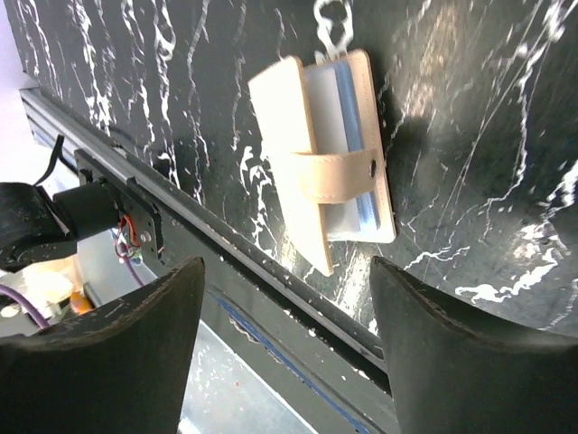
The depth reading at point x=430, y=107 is 16.4 cm.
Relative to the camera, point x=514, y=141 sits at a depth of 14.7 cm.
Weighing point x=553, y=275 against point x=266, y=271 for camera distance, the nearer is point x=553, y=275.
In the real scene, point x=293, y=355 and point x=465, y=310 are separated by 26.0 cm, point to point.
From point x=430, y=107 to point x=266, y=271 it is 19.6 cm.
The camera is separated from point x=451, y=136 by 16.3 cm.
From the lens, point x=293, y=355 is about 32.4 cm away.
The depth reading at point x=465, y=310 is 8.8 cm.
